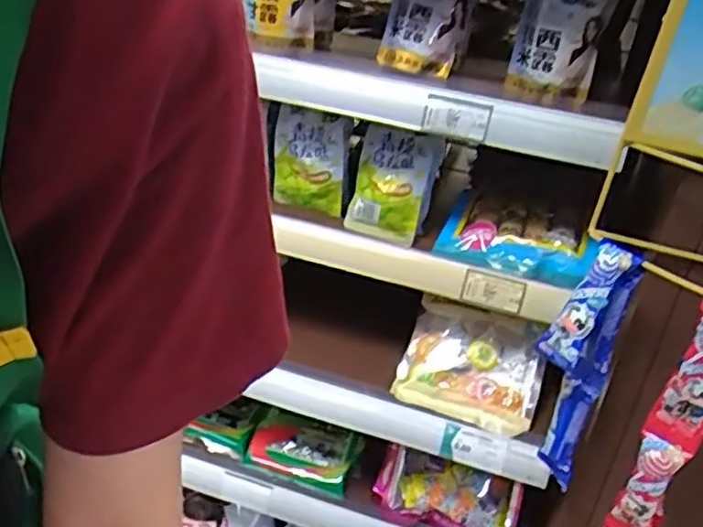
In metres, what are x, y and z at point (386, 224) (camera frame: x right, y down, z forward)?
(0.038, -0.042, 0.730)

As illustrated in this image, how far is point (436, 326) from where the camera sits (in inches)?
30.74

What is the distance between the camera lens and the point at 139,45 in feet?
0.72

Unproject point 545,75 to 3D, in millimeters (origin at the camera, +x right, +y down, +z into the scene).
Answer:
(184, -178, 637)

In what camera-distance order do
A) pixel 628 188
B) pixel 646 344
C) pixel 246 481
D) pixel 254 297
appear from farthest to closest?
1. pixel 246 481
2. pixel 628 188
3. pixel 646 344
4. pixel 254 297

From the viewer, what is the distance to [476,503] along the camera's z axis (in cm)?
82.7

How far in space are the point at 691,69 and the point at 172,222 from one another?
17.88 inches

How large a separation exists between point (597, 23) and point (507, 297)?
0.898 ft

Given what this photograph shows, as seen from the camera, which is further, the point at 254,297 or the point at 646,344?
the point at 646,344

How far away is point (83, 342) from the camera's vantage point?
0.28 metres

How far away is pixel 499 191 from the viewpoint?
2.580 ft

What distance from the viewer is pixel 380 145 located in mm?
728

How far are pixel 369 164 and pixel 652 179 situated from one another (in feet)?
0.96

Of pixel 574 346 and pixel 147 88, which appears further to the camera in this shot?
pixel 574 346

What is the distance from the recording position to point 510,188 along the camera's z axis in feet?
2.54

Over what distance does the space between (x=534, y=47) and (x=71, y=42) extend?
0.51 metres

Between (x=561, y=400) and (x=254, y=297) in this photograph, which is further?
(x=561, y=400)

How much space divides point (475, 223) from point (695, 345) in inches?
11.14

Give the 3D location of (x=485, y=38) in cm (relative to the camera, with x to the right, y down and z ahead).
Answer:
(18.2, -30.5, 91.3)

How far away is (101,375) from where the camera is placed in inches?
11.34

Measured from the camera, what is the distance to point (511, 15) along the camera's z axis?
87.0 centimetres

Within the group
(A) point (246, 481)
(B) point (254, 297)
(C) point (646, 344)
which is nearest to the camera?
(B) point (254, 297)

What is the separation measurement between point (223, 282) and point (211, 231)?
1.28 inches
